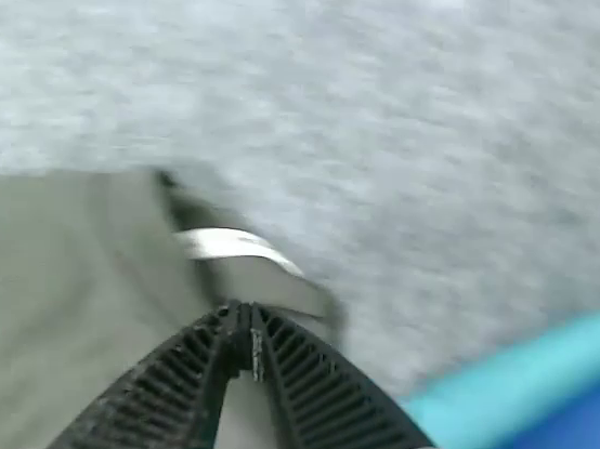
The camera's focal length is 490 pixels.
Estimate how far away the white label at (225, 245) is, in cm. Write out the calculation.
True size ~ 3.7 cm
Endpoints: (179, 237), (283, 255)
Size in the image = sqrt((283 - 179)**2 + (255 - 237)**2) = 106 px
Distance = focal length * true size / size in the image = 490 * 3.7 / 106 = 17.1 cm
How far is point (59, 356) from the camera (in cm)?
17.5
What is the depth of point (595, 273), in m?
0.18
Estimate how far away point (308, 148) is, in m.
0.17
